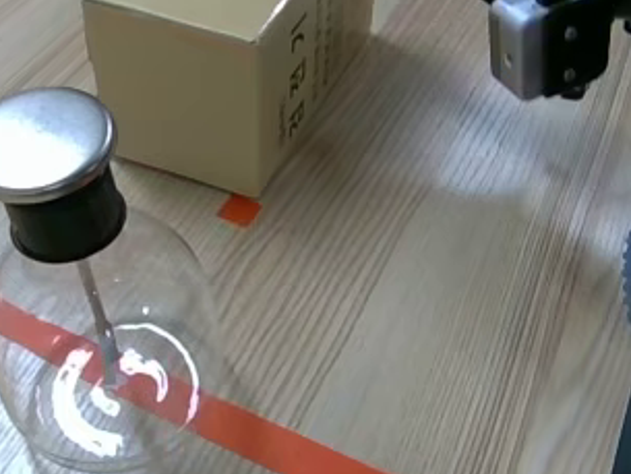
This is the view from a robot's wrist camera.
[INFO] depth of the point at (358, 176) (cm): 45.0
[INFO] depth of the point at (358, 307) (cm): 39.3
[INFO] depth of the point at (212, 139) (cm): 41.7
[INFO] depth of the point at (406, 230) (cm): 42.6
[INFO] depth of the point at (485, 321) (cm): 39.1
